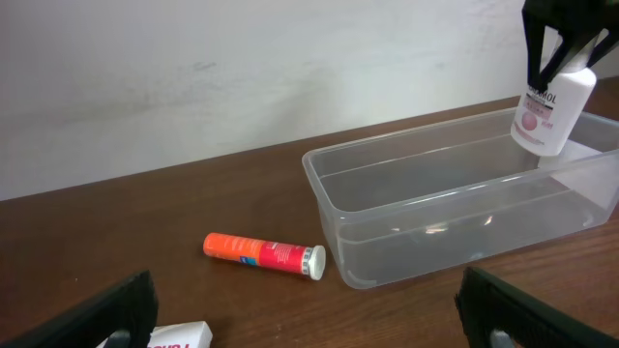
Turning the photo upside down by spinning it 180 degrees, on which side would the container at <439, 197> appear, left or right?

Left

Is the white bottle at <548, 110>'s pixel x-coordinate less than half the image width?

No

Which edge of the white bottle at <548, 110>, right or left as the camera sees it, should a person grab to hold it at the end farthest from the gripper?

Right

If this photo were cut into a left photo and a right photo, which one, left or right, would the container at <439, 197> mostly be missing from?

Left

